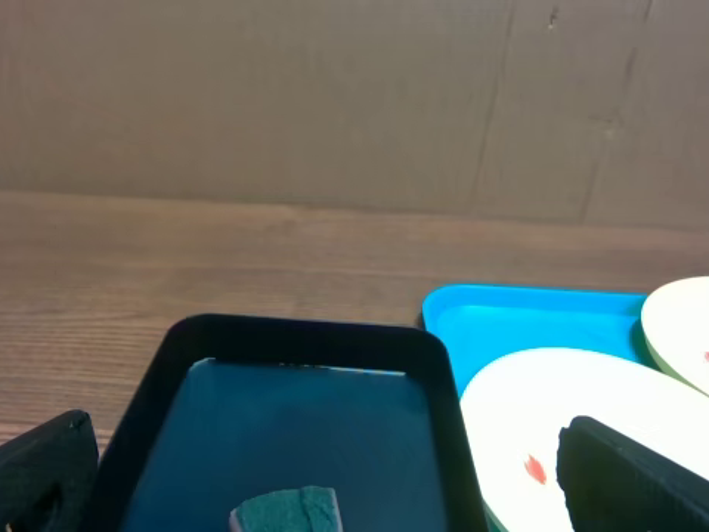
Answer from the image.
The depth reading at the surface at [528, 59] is 54.3 centimeters.
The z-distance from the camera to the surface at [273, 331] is 33.3 centimeters.
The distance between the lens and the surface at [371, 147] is 59.0 centimeters.
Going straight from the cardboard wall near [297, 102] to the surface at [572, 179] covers 35.1 centimeters.
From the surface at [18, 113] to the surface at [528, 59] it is 61.2 centimeters.
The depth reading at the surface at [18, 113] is 57.0 centimeters.
